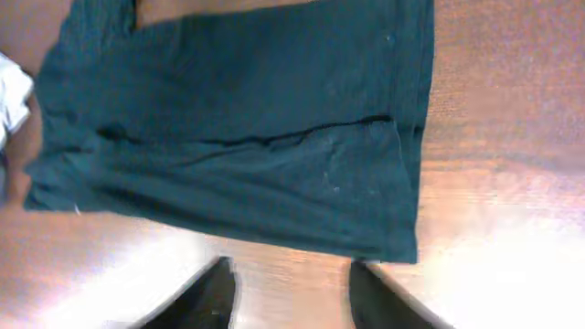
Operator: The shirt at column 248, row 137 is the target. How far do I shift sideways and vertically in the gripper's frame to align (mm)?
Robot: 48 mm to the left, then 39 mm down
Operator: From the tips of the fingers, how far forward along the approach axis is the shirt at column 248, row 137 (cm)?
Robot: Approximately 23.9 cm
